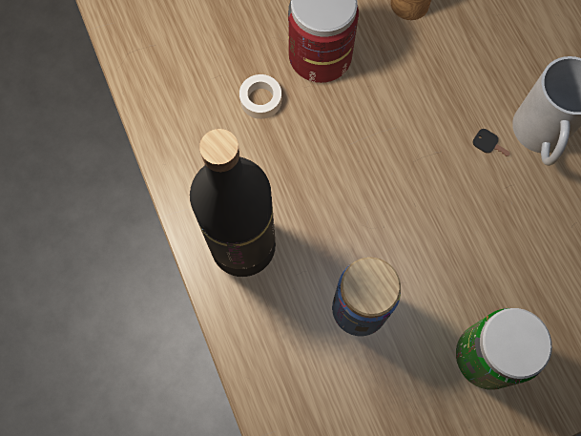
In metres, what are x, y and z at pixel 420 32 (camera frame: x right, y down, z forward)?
(0.169, -0.241, 0.946)

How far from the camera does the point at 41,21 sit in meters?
1.683

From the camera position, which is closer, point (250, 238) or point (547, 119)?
point (250, 238)

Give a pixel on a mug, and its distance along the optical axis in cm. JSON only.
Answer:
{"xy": [569, 93], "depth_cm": 87.2}

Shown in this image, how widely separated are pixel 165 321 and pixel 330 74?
0.758m

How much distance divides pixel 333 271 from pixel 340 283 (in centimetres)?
11.8

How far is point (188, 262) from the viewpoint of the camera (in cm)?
85.7

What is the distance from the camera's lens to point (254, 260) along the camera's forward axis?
79.4 cm

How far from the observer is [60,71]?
5.402 feet

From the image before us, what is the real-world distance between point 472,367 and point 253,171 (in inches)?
12.40

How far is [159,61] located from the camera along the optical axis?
0.934m

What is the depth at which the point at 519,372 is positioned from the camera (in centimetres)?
70.4

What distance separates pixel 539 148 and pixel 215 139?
18.77 inches

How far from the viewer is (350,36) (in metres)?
0.840

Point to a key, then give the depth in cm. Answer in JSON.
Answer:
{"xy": [487, 142], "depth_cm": 89.8}

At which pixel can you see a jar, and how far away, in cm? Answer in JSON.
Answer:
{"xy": [504, 349], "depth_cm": 71.0}

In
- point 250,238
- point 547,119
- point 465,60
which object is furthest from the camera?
point 465,60

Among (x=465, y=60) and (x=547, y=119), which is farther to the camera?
(x=465, y=60)

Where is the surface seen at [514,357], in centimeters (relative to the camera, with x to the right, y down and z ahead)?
(21.7, 13.5, 70.8)

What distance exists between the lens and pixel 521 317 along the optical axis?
0.720 metres
